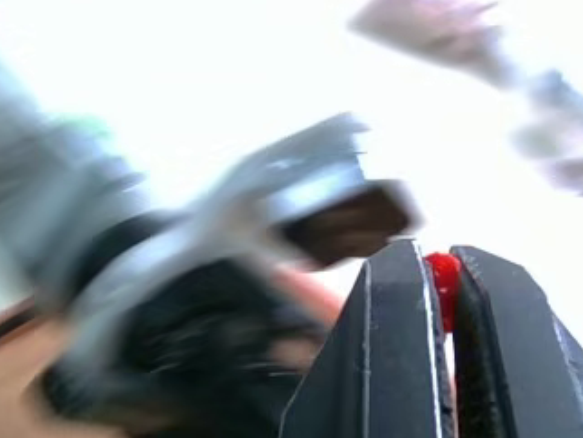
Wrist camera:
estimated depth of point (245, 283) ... 20.5 cm
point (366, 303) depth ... 7.7 cm
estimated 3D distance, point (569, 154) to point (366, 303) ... 43.1 cm
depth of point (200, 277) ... 20.7 cm
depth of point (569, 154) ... 46.6 cm
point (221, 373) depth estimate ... 19.7 cm
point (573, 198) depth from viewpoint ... 44.1 cm
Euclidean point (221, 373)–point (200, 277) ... 2.8 cm
